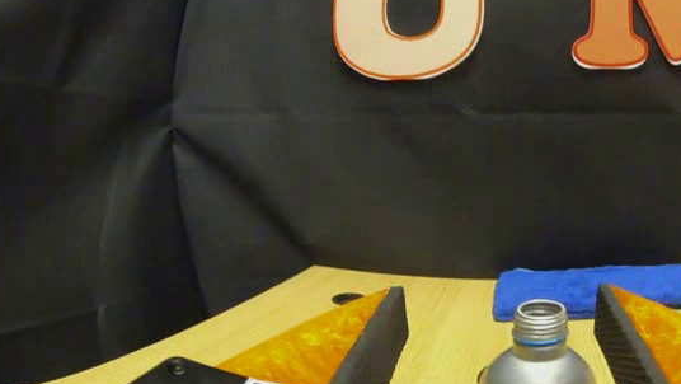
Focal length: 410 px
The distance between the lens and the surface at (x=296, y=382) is 10.8 cm.
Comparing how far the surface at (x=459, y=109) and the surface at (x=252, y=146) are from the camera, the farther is the surface at (x=252, y=146).
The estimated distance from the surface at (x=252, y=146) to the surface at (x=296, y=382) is 63.6 cm.
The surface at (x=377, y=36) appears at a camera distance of 57.0 cm.
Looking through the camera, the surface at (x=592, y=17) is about 43.4 cm away.
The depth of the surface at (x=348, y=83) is 61.2 cm.
